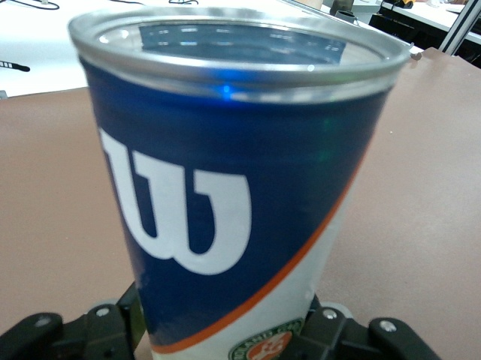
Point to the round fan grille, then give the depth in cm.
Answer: I'd need a view that shows the round fan grille, and this one doesn't.
